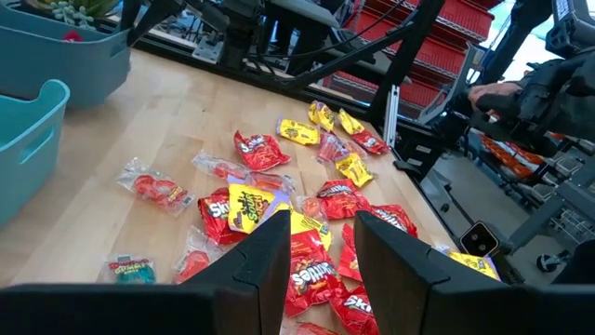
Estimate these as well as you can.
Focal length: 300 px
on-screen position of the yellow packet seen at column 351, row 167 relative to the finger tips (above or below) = above
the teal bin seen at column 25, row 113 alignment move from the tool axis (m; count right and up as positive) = [-0.252, +0.013]
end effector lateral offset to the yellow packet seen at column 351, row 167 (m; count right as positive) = +0.070
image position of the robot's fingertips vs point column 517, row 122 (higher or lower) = lower
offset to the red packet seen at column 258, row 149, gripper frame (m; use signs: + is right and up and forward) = [-0.070, -0.062, +0.316]
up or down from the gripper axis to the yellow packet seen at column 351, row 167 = down
